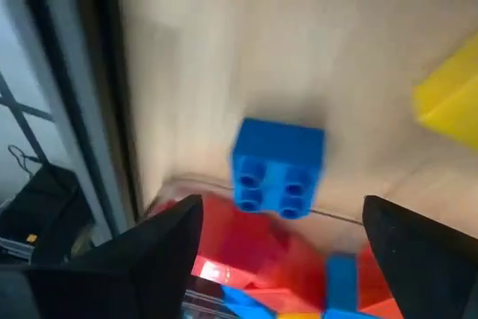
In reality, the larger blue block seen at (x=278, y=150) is 30 mm wide.
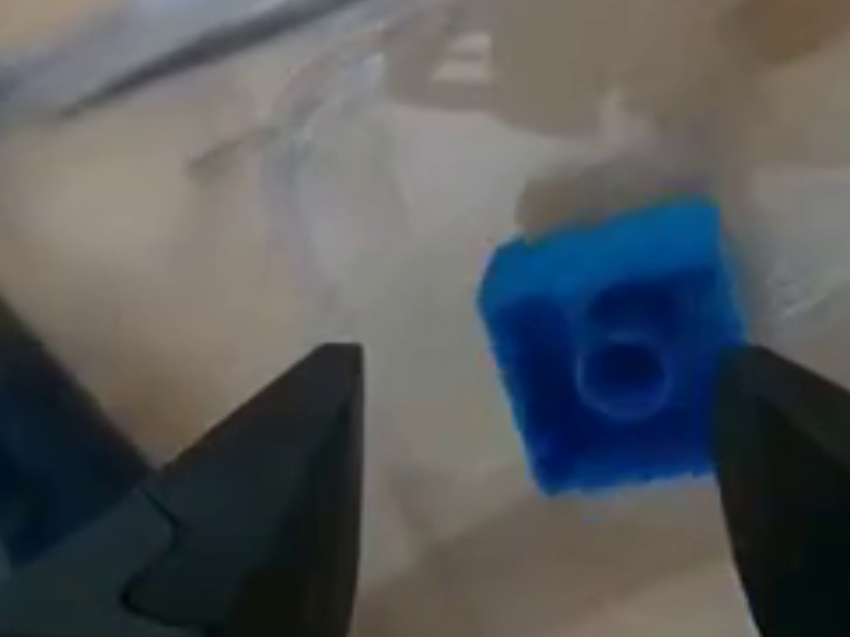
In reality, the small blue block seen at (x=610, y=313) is 32 mm wide.
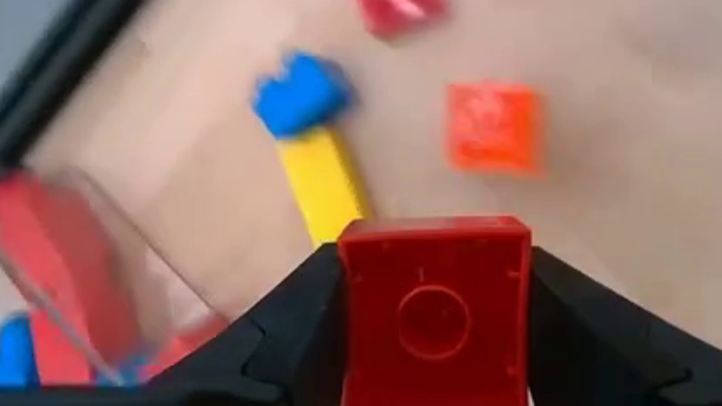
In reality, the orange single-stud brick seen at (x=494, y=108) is 33 mm wide.
